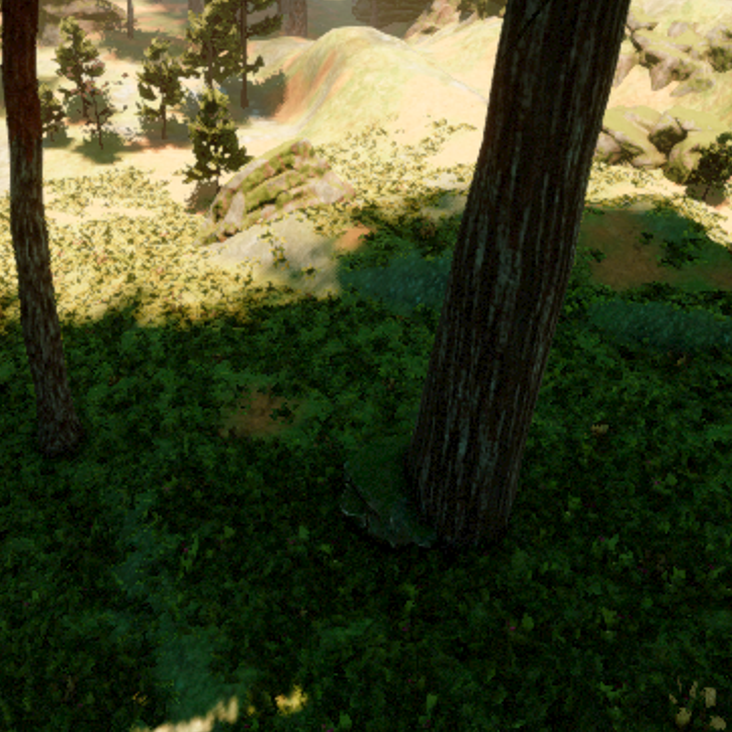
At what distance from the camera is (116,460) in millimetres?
14746

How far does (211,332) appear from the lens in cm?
1892

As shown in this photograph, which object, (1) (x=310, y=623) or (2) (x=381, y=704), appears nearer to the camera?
(2) (x=381, y=704)

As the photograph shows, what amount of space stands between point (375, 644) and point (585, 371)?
8.76 meters

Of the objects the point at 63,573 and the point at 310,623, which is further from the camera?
the point at 63,573

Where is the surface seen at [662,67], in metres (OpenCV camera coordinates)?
(17.07, -17.47, 37.45)

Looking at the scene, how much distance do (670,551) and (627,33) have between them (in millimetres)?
37659

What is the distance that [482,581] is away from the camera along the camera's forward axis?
1156 centimetres

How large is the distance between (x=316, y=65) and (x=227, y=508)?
39.1m

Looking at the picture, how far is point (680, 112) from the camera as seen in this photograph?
115 ft

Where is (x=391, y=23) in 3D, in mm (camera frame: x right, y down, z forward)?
(2445, -33749, 60280)

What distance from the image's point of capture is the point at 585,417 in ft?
49.0

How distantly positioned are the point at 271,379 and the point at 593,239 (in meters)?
10.5

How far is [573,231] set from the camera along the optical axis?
348 inches

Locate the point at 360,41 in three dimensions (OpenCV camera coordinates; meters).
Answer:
(-0.36, -21.71, 40.91)

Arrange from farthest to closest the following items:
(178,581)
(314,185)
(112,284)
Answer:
(314,185) → (112,284) → (178,581)

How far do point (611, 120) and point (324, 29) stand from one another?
35461 mm

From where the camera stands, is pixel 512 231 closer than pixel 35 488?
Yes

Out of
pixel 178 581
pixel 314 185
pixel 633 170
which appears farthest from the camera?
pixel 633 170

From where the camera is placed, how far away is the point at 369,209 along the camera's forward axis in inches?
958

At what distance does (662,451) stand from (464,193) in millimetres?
12399

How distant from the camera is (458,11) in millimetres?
50181

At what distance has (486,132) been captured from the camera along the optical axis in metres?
8.40
